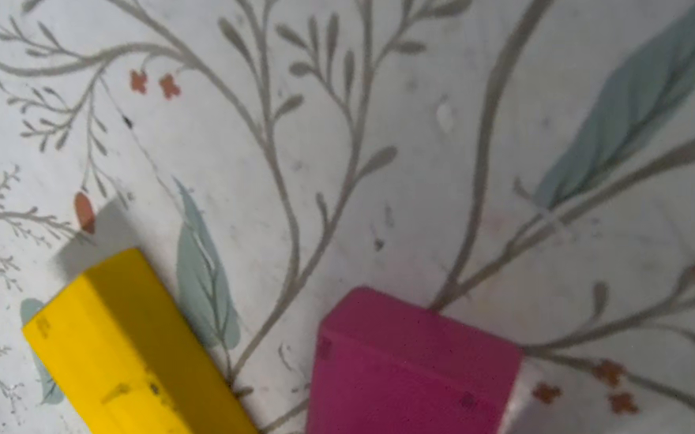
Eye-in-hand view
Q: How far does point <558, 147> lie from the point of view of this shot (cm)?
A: That's 7.0 centimeters.
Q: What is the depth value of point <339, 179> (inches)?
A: It's 3.4 inches away.
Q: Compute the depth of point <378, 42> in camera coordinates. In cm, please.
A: 7.7 centimeters from the camera.
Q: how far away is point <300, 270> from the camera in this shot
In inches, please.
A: 3.7 inches, roughly.
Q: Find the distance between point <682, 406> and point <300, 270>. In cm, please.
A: Looks like 6.2 centimeters.
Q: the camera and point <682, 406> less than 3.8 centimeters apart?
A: No
